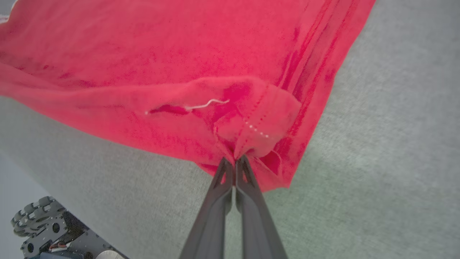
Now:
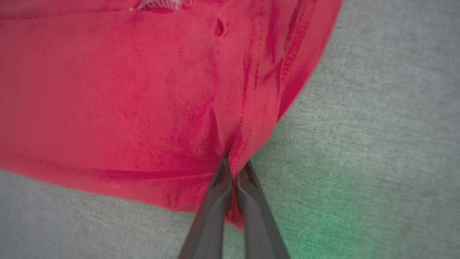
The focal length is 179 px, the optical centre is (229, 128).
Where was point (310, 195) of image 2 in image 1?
[341, 109]
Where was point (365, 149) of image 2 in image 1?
[380, 86]
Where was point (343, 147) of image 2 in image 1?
[366, 82]
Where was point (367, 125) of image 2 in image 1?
[382, 72]
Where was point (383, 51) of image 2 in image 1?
[395, 34]
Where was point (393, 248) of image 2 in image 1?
[396, 155]
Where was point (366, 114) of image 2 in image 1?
[382, 66]
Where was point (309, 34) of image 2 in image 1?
[352, 15]
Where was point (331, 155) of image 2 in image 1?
[358, 86]
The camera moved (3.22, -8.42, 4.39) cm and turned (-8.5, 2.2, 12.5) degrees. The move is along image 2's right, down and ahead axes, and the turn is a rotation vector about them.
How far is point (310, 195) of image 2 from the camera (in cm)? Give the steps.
Same point in image 1: (341, 109)
Lens distortion: small
With the camera's turn undone = (341, 109) rotated by (8.5, -2.2, -12.5) degrees = (326, 59)
Disparity in y = 59 − 195 = -136 px
Pixels from centre = 59 − 128 = -69 px
Depth = (focal length × move down − pixels from centre × move ahead) ÷ disparity = (179 × (-8.42) − (-69) × 4.39) ÷ (-136) = (-1507.18 − (-302.91)) ÷ (-136) = -1204.27 ÷ (-136) = 8.9 cm
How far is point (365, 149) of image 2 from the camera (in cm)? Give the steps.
Same point in image 1: (380, 86)
Lens distortion: small
With the camera's turn undone = (380, 86) rotated by (8.5, -2.2, -12.5) degrees = (362, 26)
Disparity in y = 26 − 149 = -123 px
Pixels from centre = 26 − 128 = -102 px
Depth = (focal length × move down − pixels from centre × move ahead) ÷ disparity = (179 × (-8.42) − (-102) × 4.39) ÷ (-123) = (-1507.18 − (-447.78)) ÷ (-123) = -1059.4 ÷ (-123) = 8.6 cm
